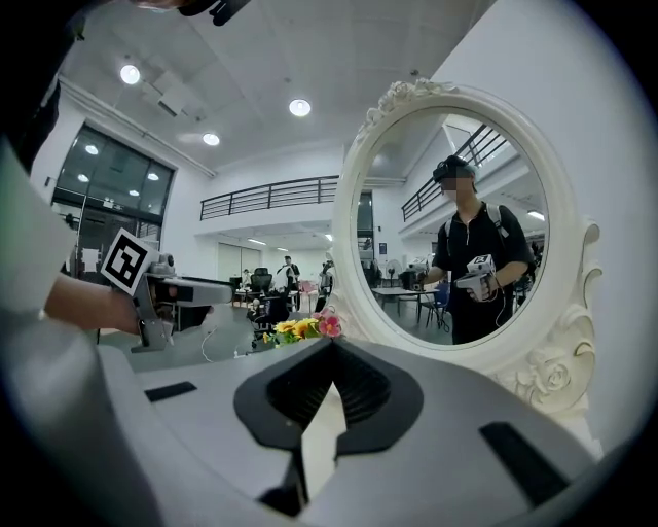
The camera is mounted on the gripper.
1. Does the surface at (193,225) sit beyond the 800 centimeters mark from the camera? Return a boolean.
False
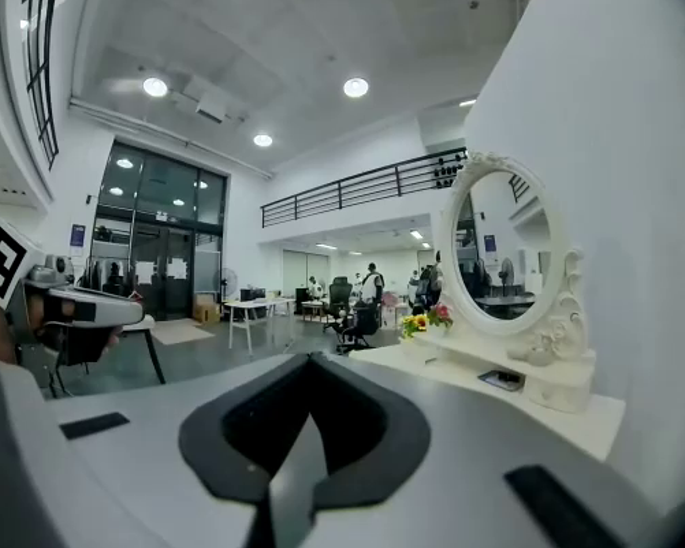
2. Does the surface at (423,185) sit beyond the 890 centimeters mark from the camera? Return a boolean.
False
